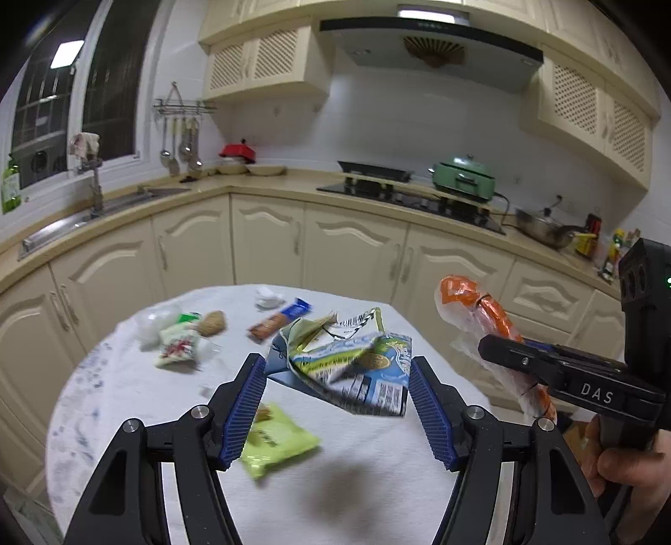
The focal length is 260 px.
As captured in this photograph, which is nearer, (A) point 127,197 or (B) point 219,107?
(A) point 127,197

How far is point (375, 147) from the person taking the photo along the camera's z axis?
4.537 feet

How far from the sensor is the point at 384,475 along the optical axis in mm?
214

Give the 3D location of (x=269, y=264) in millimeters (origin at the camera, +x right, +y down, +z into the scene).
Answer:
(-357, -144, 1319)

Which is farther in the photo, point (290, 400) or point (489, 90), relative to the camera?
point (489, 90)

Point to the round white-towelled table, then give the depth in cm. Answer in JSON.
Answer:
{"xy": [126, 398], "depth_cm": 23.3}

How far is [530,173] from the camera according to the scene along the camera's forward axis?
106.5 cm

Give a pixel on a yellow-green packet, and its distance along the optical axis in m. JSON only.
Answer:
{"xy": [277, 445], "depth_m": 0.228}

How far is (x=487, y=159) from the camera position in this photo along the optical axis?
114.6 cm

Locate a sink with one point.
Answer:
(84, 214)

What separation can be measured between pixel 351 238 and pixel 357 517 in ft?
3.272

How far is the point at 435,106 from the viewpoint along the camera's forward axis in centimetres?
112.7

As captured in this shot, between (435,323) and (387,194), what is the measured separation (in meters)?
0.598

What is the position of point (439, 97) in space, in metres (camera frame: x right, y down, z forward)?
(0.562, -1.087, 1.092)

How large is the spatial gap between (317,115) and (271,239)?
90.7 cm

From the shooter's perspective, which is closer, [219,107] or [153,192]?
[153,192]

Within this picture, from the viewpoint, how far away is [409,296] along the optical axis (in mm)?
1084

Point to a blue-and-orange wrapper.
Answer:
(279, 321)

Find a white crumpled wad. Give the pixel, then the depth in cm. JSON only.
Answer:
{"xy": [269, 297], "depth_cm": 45.0}

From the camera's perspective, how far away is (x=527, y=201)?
114.2 centimetres

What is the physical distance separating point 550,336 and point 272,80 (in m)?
1.912

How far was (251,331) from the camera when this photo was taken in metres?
0.377

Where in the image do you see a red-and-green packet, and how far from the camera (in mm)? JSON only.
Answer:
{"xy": [178, 346], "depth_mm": 302}
